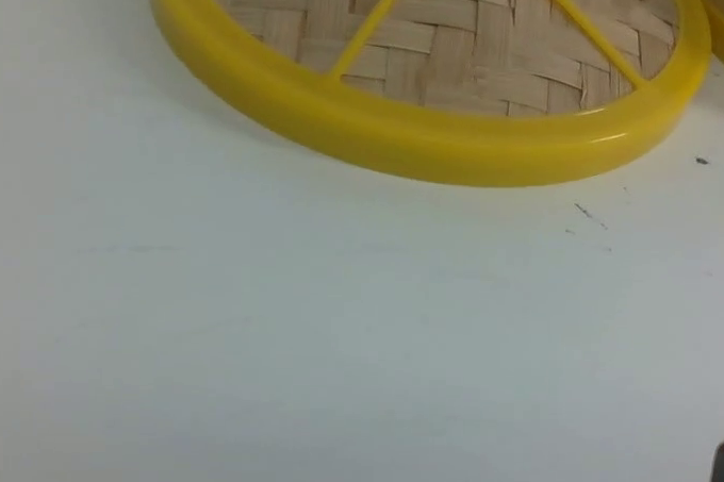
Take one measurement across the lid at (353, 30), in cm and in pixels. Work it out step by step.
Physical span ≈ 21.2 cm
Opposite edges: (161, 30), (709, 30)
Span in pixels = 709 - 161 = 548 px
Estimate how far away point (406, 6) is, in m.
0.334
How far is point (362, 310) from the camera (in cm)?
27.0
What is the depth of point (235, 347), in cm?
25.2
